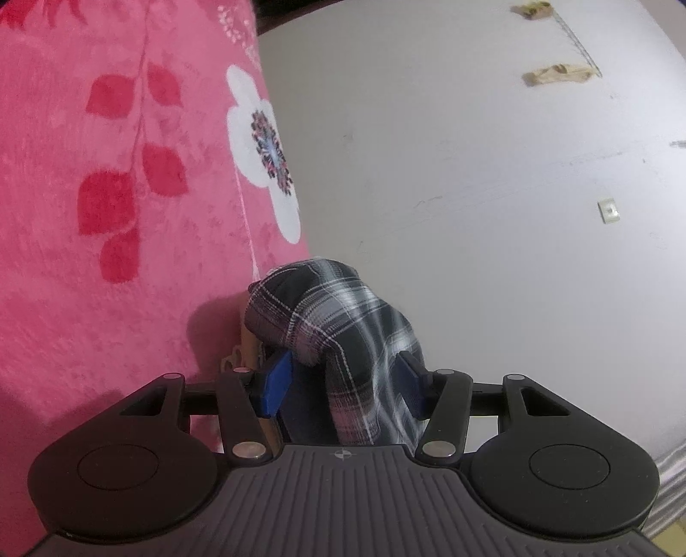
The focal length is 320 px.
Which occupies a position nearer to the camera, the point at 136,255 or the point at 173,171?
the point at 136,255

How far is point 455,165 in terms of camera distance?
1.014 m

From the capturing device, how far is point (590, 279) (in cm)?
92.3

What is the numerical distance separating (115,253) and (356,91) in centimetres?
120.8

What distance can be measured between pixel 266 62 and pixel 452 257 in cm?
116.7

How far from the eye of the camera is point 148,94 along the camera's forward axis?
6.13 inches

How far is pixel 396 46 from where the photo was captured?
1.016 metres

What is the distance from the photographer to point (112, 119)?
4.98 inches

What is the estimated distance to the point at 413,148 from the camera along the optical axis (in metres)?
1.042

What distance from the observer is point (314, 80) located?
1.110m

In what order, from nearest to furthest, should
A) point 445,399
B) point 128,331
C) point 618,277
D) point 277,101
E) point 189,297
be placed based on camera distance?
1. point 445,399
2. point 128,331
3. point 189,297
4. point 618,277
5. point 277,101

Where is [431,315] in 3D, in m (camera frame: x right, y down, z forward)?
(0.296, 0.097, 1.083)

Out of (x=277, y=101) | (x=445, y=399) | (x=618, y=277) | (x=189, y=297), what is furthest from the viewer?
(x=277, y=101)

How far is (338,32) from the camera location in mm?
1070

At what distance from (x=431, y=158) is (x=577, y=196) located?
56.1cm

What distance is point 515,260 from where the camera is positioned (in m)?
0.995

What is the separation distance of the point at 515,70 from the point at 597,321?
1007mm

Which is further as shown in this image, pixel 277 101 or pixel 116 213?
pixel 277 101

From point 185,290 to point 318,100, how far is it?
46.99 inches

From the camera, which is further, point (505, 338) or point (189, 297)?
point (505, 338)

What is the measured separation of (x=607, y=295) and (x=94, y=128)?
1360 mm

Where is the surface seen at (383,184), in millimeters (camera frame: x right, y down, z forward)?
(131, -362, 1080)

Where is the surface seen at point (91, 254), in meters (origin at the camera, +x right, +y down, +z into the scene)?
(-0.115, -0.015, 0.112)
